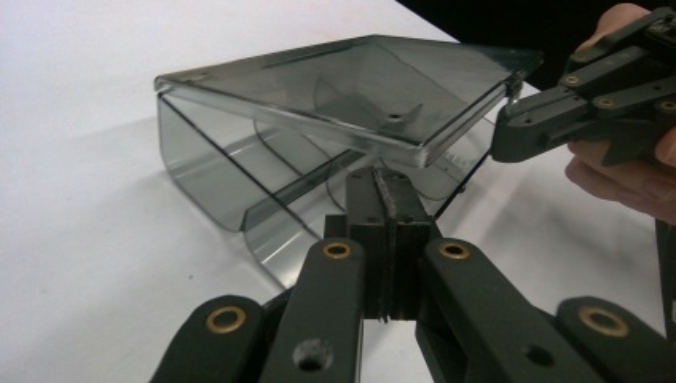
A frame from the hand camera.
Which is more close to camera, point (x=113, y=181) or point (x=190, y=39)? Tell me briefly.
The closer one is point (x=113, y=181).

Which is more close to camera, point (x=29, y=90) or point (x=562, y=272)? Tell me briefly.
The closer one is point (x=29, y=90).

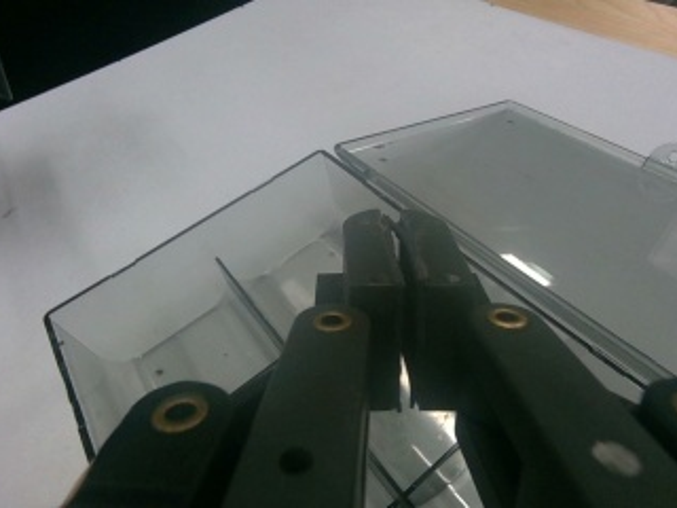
Which is more close to camera, point (x=637, y=96) or point (x=358, y=187)? Tell me briefly.
The closer one is point (x=358, y=187).

Which is more close to camera, point (x=138, y=286) or point (x=479, y=398)? Tell me briefly.
The closer one is point (x=479, y=398).

